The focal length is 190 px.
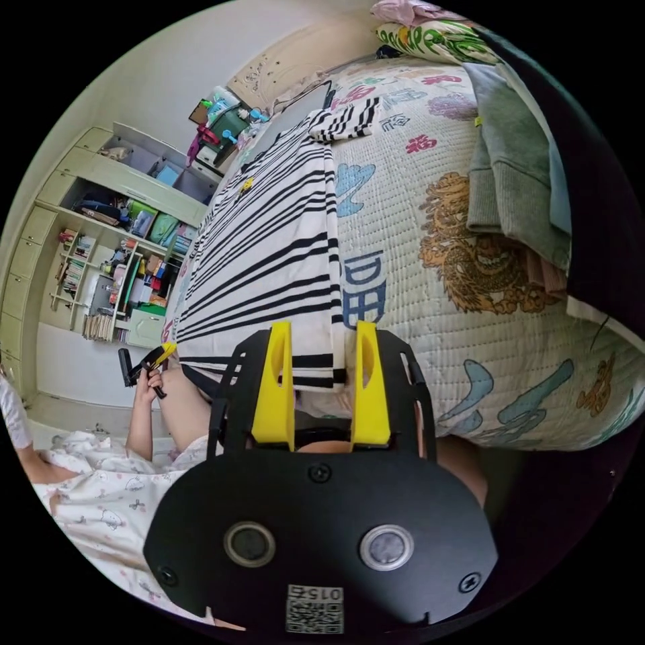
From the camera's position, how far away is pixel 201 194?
2.674 meters

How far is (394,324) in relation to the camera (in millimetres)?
203

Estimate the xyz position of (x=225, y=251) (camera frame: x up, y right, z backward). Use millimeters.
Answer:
(227, -288, -488)

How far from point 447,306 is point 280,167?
567 millimetres

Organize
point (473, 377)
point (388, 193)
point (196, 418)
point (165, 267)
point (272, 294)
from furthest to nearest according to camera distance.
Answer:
1. point (165, 267)
2. point (196, 418)
3. point (272, 294)
4. point (388, 193)
5. point (473, 377)

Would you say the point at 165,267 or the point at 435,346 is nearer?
the point at 435,346

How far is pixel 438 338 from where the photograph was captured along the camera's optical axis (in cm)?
17.3

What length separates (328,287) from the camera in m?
0.256

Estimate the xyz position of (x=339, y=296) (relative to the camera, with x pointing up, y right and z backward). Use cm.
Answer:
(4.3, 2.1, -24.9)

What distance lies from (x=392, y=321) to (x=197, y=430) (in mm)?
741

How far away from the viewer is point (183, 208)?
228.2 centimetres

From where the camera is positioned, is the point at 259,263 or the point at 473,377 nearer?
the point at 473,377

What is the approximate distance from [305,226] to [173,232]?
3.486m

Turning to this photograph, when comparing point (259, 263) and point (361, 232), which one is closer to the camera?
point (361, 232)

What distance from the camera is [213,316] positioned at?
17.41 inches

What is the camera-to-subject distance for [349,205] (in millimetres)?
277

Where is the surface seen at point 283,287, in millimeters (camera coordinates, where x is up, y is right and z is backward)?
(68, -65, -299)

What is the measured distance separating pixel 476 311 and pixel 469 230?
8.6cm

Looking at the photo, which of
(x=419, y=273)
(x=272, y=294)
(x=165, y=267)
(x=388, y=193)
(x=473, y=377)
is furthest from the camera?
(x=165, y=267)

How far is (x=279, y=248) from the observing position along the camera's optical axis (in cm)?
32.8

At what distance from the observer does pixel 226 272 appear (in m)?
0.446

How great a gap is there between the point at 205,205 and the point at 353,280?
386.6cm

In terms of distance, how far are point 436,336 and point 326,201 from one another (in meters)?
0.285
